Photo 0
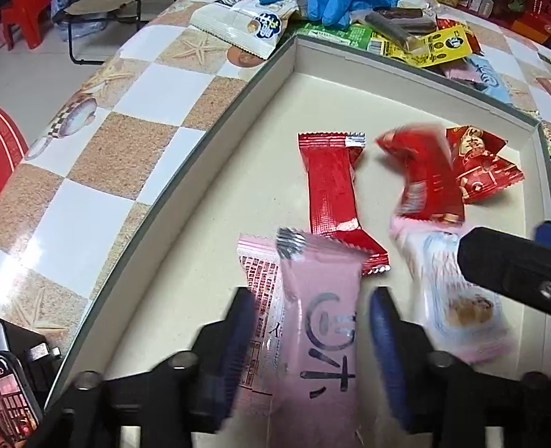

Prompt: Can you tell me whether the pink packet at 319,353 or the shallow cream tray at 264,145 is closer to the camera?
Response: pink packet

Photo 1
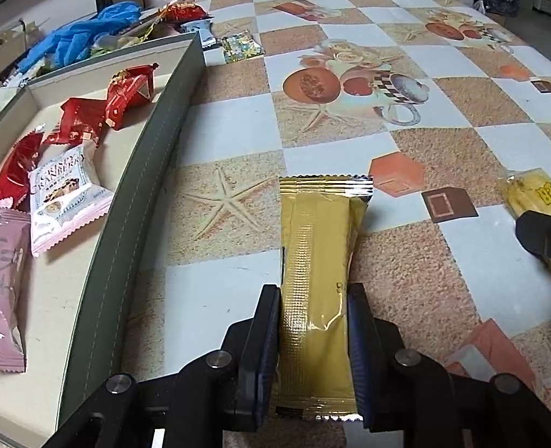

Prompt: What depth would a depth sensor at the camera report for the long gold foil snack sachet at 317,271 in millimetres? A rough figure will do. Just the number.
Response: 115

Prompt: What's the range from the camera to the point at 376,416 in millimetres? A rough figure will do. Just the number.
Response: 63

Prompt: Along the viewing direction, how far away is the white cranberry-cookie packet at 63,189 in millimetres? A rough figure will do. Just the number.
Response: 154

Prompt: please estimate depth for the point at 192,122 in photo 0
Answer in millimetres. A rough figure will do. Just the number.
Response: 224

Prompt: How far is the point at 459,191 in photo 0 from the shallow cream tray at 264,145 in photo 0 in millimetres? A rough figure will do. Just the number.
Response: 123

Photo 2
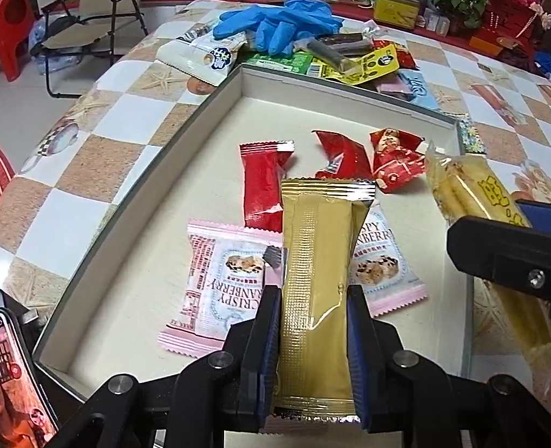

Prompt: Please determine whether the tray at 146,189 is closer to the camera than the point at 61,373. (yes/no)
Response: no

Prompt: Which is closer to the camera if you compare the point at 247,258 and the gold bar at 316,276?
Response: gold bar at 316,276

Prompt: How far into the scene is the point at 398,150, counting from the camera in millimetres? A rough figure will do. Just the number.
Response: 226

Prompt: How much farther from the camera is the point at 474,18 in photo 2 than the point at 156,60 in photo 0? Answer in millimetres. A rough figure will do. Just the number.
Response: 710

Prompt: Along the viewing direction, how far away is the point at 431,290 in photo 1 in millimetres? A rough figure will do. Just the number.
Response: 124

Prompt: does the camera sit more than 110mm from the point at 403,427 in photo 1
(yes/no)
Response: no

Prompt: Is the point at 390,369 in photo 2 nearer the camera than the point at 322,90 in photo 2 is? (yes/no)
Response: yes

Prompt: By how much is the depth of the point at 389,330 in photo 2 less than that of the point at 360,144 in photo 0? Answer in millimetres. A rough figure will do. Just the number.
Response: 98

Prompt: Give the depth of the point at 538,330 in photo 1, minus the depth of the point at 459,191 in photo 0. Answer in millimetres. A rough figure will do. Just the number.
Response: -68

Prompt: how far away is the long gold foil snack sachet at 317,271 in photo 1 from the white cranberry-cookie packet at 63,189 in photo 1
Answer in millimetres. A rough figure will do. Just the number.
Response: 141

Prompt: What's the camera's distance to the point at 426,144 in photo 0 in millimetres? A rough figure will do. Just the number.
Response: 176

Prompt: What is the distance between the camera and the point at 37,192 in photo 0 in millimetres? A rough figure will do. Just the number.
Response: 188

